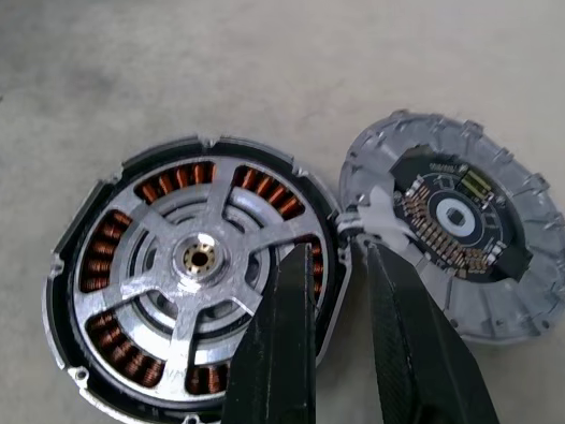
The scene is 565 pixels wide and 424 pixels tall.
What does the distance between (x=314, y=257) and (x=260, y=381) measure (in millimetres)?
58

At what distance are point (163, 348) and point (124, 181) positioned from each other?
0.163ft

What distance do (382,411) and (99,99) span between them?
0.170 metres

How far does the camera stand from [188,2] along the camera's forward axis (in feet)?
0.713

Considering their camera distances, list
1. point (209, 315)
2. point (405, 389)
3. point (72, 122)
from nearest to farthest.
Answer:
point (405, 389) → point (209, 315) → point (72, 122)

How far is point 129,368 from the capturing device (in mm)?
106

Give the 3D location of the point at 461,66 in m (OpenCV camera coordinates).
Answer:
(0.085, -0.070, 0.197)

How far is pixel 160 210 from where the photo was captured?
12.3cm

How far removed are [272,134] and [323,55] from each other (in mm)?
54

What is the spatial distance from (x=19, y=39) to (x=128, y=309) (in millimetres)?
167

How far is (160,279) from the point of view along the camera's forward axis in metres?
0.113

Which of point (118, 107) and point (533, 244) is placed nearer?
point (533, 244)

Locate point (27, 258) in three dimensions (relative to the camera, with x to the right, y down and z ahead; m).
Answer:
(-0.090, 0.016, 0.151)

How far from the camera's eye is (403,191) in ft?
0.454

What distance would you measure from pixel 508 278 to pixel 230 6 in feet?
0.593

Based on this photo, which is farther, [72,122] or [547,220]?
[72,122]

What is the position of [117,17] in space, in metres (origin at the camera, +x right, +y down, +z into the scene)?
(-0.083, -0.098, 0.211)

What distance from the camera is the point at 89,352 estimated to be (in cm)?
10.7

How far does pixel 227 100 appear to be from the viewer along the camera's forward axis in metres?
0.186

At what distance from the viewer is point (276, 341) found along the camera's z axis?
0.069 meters

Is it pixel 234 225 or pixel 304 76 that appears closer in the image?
pixel 234 225

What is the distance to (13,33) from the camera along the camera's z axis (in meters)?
0.206

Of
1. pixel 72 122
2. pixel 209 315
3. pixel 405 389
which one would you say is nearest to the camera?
pixel 405 389
